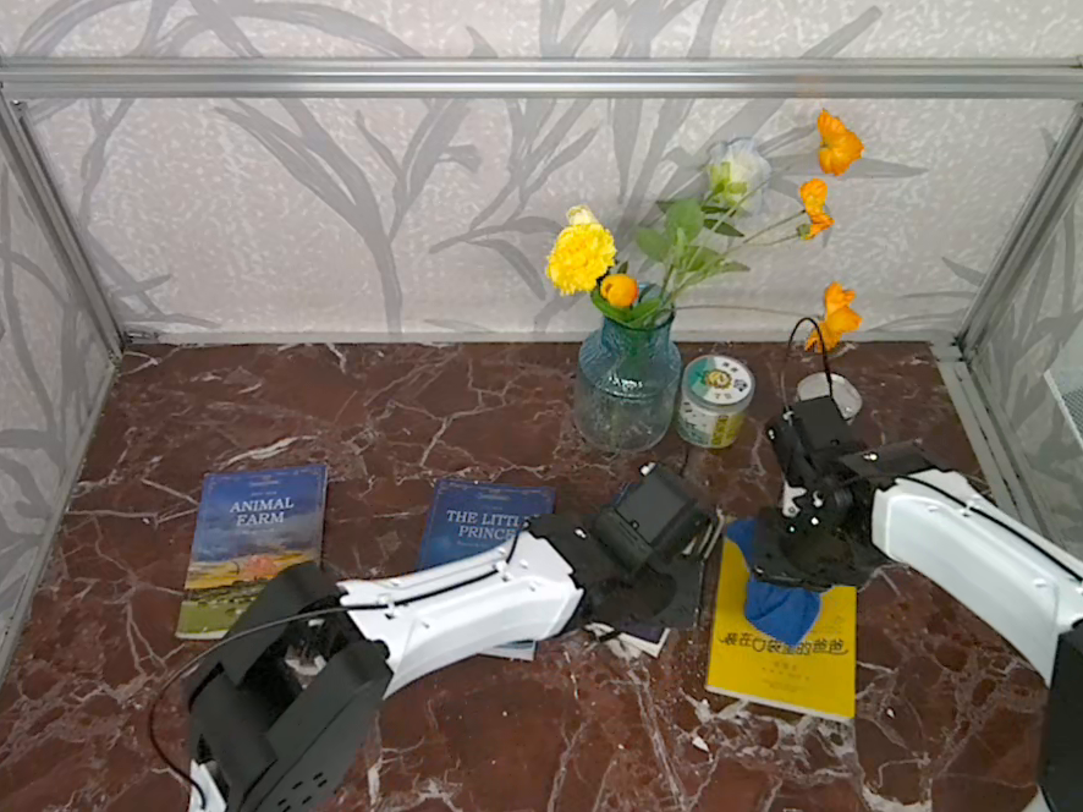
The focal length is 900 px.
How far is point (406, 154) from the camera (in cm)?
106.2
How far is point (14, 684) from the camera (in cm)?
92.8
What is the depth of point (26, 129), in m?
0.996
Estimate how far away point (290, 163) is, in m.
1.065
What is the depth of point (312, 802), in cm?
52.8
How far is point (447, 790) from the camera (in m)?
0.856
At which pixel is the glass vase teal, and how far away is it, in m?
(624, 387), 1.030 m
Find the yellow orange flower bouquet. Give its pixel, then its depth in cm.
(687, 242), 94.5 cm
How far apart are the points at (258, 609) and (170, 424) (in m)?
0.695
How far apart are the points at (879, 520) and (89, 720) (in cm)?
76.6
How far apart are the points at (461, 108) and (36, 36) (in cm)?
45.1
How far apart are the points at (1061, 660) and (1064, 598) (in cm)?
4.8
